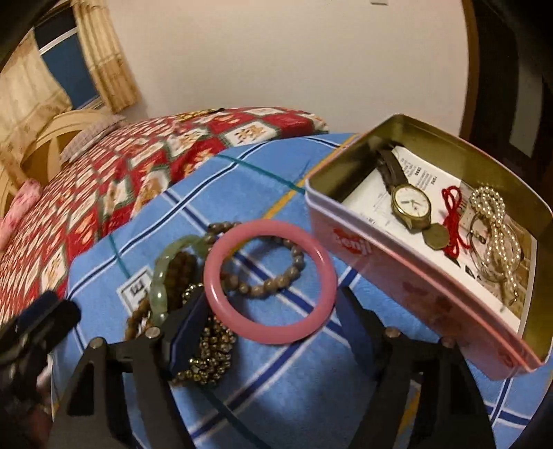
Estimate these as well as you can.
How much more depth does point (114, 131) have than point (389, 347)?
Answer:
About 1.053 m further away.
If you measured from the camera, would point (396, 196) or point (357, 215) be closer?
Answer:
The nearer one is point (357, 215).
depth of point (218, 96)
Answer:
It's roughly 1.471 m from the lens.
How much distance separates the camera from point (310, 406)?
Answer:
It's about 0.082 m away.
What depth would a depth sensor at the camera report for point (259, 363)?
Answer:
About 0.103 m from the camera.
